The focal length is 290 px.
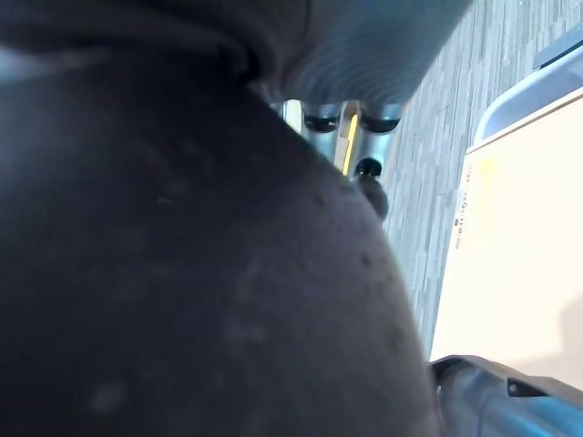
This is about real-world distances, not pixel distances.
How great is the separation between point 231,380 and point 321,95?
0.071 meters

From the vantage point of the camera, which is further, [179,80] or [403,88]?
[403,88]

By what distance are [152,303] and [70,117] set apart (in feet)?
0.111

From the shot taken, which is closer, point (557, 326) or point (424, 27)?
point (424, 27)

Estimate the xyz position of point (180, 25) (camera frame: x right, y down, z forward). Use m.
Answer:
(-0.018, -0.039, 0.054)

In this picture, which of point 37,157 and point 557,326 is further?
point 557,326

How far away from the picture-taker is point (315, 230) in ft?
0.198

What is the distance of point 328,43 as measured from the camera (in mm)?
63

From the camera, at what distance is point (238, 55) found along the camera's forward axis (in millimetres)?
62

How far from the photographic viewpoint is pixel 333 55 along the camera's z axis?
0.067 metres

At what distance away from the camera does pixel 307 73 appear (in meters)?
0.071

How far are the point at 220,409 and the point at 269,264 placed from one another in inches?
0.91

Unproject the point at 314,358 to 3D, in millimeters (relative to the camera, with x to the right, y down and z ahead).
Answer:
(6, 21, 48)

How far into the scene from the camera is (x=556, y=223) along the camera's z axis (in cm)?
24.9

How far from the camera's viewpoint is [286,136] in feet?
0.220

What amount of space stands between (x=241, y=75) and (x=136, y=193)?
0.124ft

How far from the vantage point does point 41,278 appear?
38 millimetres

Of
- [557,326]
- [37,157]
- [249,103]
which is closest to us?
[37,157]

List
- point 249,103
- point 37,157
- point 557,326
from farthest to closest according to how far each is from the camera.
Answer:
point 557,326 > point 249,103 > point 37,157

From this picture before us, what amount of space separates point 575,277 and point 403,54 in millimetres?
269

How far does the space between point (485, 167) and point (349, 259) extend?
0.380 meters

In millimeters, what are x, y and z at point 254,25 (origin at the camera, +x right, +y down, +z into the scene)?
(-4, -41, 57)

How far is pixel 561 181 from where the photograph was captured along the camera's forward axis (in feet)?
0.836
